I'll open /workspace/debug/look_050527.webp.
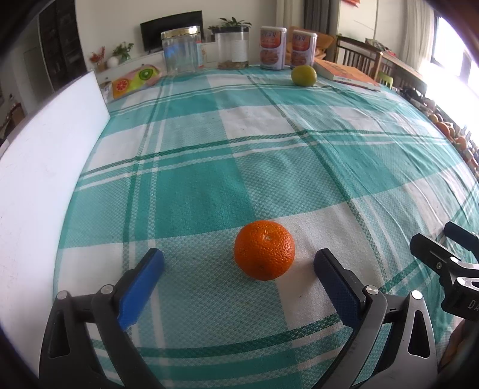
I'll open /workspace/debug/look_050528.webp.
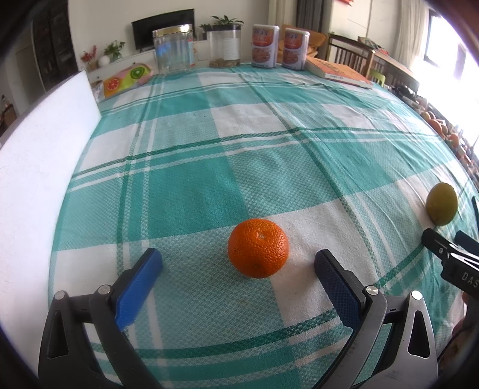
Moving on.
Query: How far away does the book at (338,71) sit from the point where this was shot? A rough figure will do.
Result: about 36 centimeters
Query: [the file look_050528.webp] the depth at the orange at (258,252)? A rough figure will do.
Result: about 9 centimeters
